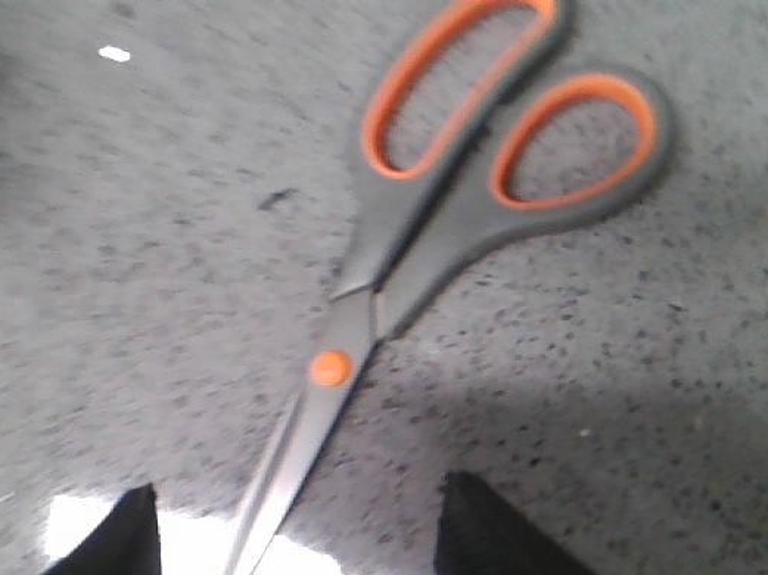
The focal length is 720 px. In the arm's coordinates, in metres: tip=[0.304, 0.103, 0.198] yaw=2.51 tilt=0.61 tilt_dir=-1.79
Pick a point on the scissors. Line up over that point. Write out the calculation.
Scissors: pixel (416, 251)
Where the gripper would land: (390, 508)
Offset right in the image: about 0.013 m
Offset up in the image: about 0.068 m
Image right, in the arm's axes = (cos(yaw), sin(yaw)) = (cos(2.51), sin(2.51)) = (-0.807, 0.590)
Image up, in the arm's axes = (-sin(yaw), cos(yaw)) = (-0.590, -0.807)
Move = offset right * image right + offset up * image up = 0.013 * (-0.807, 0.590) + 0.068 * (-0.590, -0.807) = (-0.051, -0.047) m
New position = tip + move = (0.304, 0.103) + (-0.051, -0.047) = (0.253, 0.056) m
Length of the move = sqrt((-0.051)^2 + (-0.047)^2) = 0.069 m
Lined up already (within 0.02 m)? 0.069 >= 0.02, so no
